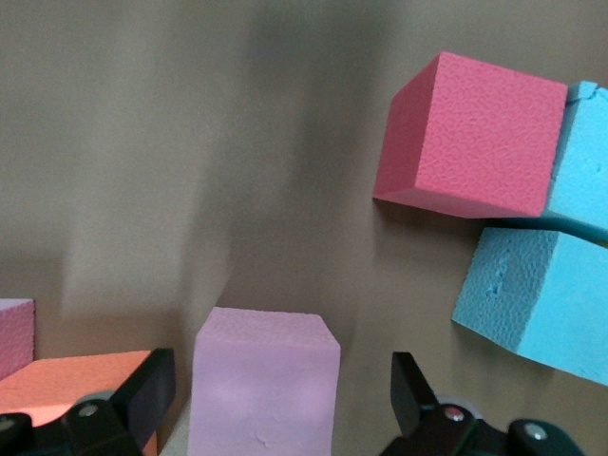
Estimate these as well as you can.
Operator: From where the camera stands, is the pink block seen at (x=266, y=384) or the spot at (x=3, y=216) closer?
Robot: The pink block seen at (x=266, y=384).
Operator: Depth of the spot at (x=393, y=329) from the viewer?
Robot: 21.8 cm.
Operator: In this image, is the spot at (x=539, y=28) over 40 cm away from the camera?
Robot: No.
